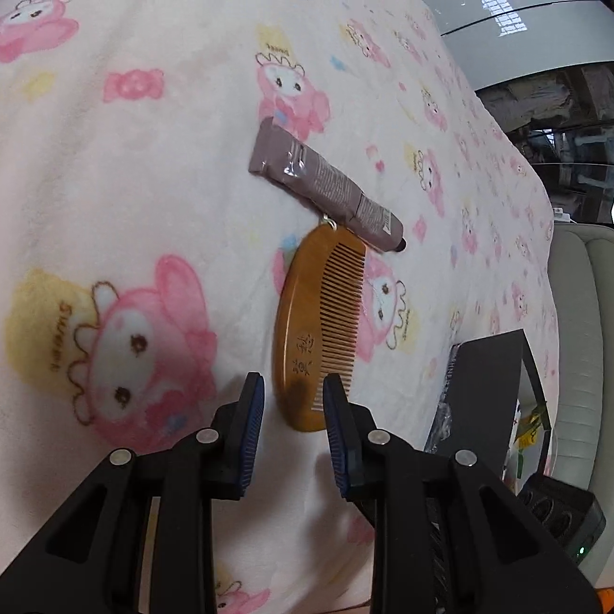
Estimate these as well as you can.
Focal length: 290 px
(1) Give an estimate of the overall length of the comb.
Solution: around 4.3 inches
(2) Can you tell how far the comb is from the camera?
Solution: around 5.6 inches
